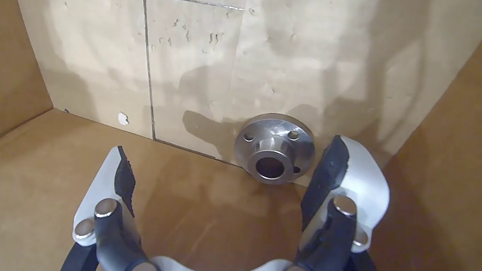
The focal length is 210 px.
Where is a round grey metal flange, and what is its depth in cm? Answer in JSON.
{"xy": [275, 152], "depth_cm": 14.6}
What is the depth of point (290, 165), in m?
0.15
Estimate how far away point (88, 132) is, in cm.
18.9
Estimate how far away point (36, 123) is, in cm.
18.6
